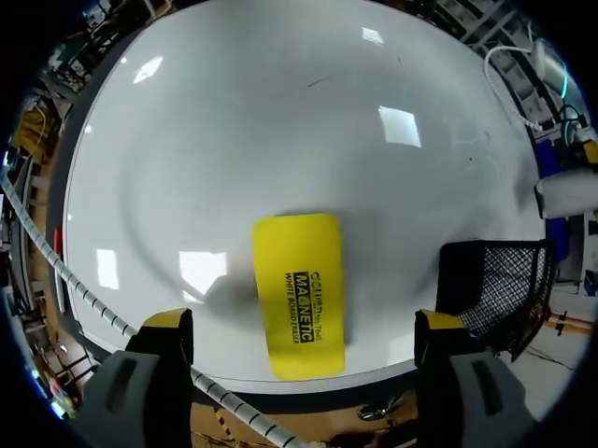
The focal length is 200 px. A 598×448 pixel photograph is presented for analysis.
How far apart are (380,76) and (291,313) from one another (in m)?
0.23

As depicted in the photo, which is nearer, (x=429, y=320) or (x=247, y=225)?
(x=429, y=320)

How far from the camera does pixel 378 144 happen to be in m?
0.14

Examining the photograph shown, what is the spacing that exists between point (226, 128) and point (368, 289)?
0.544 feet

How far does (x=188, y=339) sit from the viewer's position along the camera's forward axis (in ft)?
0.22

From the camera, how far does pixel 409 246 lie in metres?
0.14

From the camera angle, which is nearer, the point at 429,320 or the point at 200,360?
the point at 429,320

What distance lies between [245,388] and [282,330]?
9.4cm

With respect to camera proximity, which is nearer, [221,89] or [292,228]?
[292,228]

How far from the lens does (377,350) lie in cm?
13.6

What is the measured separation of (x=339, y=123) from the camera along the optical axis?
0.14 metres

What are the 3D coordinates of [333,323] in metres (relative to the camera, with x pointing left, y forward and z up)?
(-0.017, 0.107, -0.056)

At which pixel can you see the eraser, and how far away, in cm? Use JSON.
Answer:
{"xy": [299, 295], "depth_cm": 10.6}

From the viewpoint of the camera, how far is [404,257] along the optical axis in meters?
0.14

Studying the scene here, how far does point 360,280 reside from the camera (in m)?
0.14

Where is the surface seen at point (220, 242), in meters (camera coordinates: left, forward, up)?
(0.058, 0.129, -0.010)

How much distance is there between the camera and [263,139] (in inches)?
5.29

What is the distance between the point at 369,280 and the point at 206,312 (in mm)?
126
